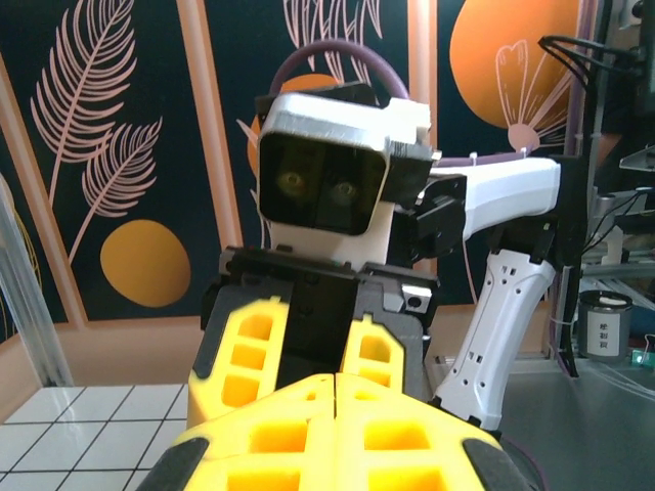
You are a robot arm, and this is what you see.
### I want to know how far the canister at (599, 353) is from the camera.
71.4 cm from the camera.

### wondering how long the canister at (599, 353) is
My estimate is 12.3 cm.

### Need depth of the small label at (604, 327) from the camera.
It's roughly 70.1 cm from the lens.

